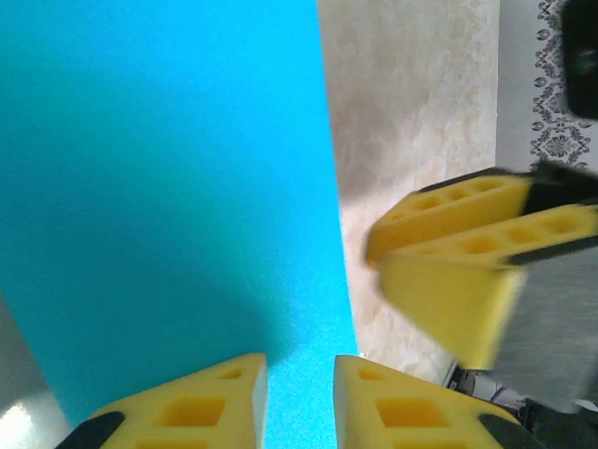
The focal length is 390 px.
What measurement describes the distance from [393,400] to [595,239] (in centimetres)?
7.0

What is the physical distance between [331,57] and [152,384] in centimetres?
15.9

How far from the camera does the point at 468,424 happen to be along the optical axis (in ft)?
0.199

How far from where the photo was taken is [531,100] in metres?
0.549

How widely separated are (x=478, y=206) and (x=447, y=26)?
0.809 ft

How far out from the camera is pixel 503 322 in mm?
100

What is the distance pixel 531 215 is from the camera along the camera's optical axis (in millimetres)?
118

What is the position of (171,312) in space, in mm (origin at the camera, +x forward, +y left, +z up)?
(81, 27, -18)

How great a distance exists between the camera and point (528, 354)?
4.11 inches

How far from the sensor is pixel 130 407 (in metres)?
0.066

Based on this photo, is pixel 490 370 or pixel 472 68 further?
pixel 472 68

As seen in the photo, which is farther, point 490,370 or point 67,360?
point 490,370

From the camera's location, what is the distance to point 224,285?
87mm

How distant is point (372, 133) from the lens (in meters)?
0.225

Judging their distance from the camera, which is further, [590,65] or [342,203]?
[342,203]

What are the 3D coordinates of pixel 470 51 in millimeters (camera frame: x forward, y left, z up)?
(388, -171, 172)

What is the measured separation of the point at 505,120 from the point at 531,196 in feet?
1.661
